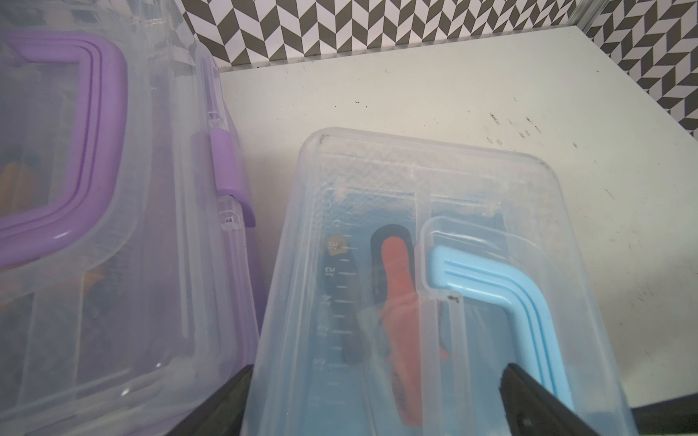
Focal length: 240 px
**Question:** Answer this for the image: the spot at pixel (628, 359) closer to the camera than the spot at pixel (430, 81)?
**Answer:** yes

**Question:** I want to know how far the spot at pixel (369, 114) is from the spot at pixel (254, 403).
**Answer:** 324 mm

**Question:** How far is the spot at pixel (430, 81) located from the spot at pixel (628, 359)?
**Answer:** 389 mm

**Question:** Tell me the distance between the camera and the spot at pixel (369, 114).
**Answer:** 335 mm

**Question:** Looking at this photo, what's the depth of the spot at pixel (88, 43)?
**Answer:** 130 mm

